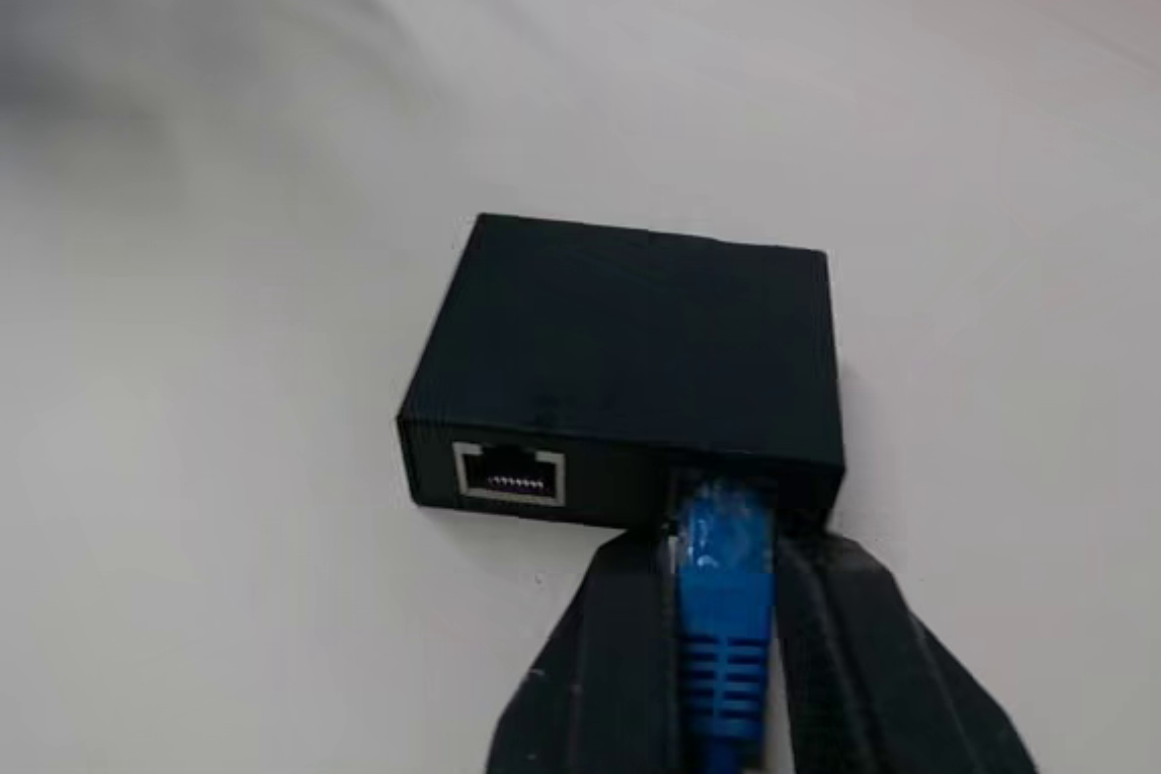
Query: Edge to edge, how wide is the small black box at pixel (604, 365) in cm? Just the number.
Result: 5.5
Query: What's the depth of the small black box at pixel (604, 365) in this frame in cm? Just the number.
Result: 10.6
